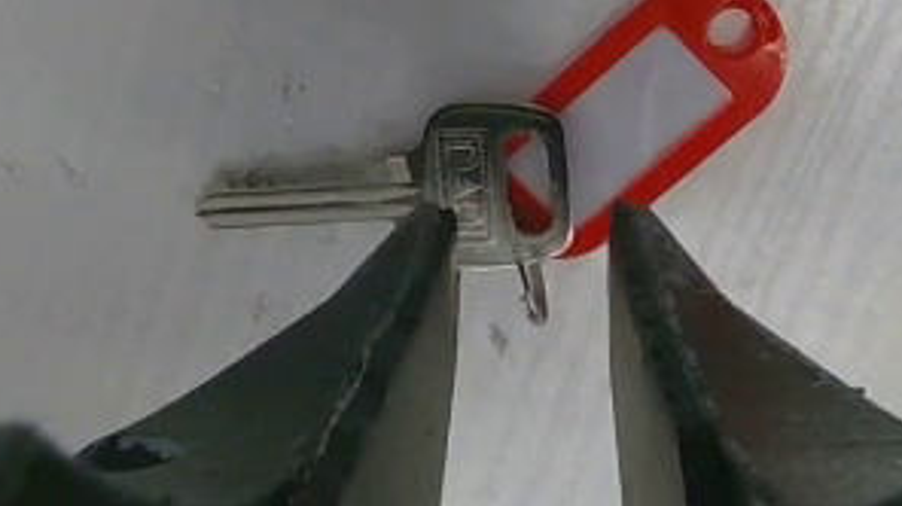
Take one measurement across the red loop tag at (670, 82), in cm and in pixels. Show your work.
True size ≈ 3.5 cm
Edge pixels: (571, 167), (766, 0)
Size in the image = √((766 - 571)² + (167 - 0)²) = 257 px
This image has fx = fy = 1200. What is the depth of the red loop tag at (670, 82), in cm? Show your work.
Distance from the camera = focal length × true size / size in the image = 1200 × 3.5 / 257 = 16.3 cm
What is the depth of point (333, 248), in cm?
17.0
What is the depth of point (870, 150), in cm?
16.5
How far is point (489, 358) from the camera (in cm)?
17.6
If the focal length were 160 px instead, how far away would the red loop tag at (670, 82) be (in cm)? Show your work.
Distance from the camera = focal length × true size / size in the image = 160 × 3.5 / 257 = 2.2 cm
